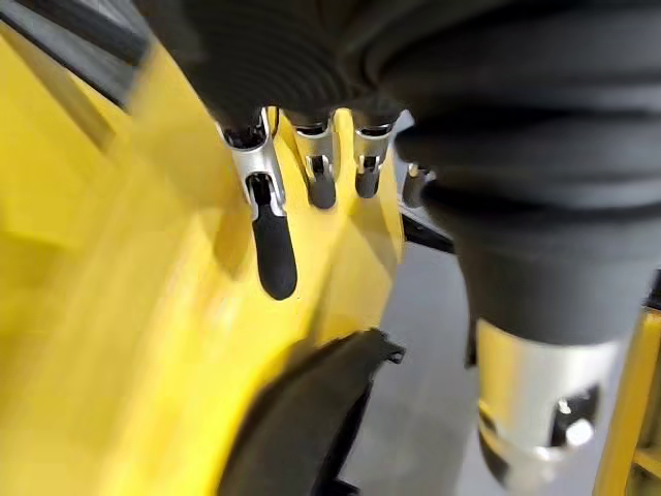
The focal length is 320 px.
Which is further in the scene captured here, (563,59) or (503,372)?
(503,372)

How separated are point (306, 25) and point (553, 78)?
42 millimetres

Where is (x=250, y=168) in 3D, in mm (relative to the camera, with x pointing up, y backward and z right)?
(32, -106, -29)

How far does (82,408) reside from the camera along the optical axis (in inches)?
4.05

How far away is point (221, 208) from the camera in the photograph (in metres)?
0.115

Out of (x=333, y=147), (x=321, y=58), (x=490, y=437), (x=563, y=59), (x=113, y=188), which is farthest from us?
(x=333, y=147)

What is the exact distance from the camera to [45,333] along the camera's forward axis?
0.105 meters

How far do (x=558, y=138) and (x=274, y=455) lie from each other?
0.519ft

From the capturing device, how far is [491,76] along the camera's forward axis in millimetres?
46

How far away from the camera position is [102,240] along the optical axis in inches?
4.27

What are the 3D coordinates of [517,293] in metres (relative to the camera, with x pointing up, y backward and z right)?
(-0.005, -0.060, 0.033)

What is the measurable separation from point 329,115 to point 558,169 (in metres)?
0.093

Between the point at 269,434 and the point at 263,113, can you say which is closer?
the point at 263,113

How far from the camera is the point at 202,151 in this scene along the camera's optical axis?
116 mm

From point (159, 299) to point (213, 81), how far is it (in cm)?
6.9

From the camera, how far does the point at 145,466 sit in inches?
4.30

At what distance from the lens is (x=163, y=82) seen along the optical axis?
116 millimetres

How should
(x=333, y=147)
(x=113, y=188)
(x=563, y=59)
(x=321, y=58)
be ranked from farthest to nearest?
(x=333, y=147)
(x=113, y=188)
(x=321, y=58)
(x=563, y=59)

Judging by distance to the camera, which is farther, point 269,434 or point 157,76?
point 269,434

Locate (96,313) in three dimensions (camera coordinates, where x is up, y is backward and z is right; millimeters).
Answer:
(-16, -106, -79)

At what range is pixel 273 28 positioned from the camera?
2.37 inches

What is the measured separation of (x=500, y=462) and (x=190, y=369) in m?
0.103

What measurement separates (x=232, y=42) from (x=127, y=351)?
0.095m
